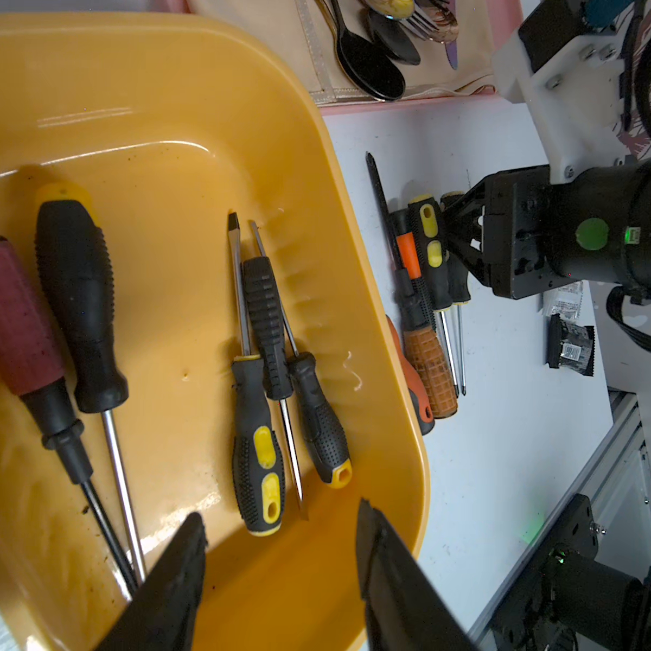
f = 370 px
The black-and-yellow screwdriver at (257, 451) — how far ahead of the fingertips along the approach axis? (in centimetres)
roughly 7.2 cm
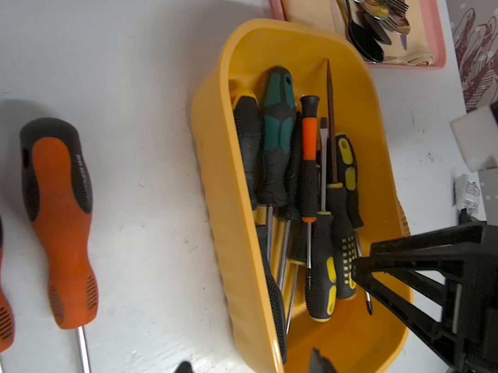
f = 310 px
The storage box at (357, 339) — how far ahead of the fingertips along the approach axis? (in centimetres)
roughly 11.9 cm
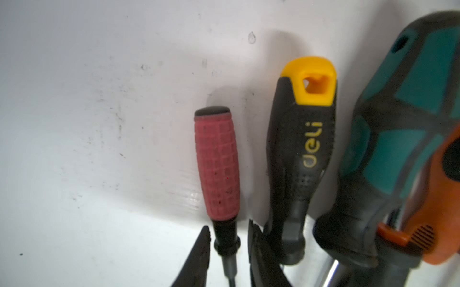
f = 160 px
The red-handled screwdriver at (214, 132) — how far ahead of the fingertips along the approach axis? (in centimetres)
roughly 0.6 cm
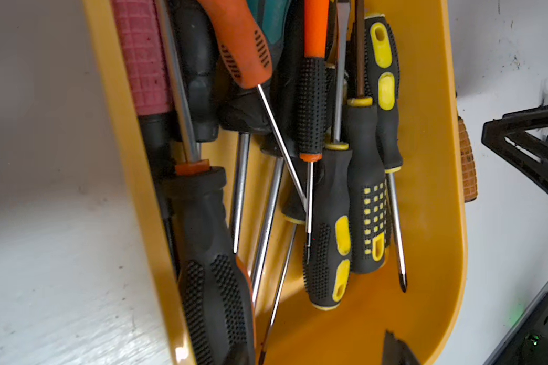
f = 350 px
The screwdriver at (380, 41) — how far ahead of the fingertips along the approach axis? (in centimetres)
roughly 13.2 cm
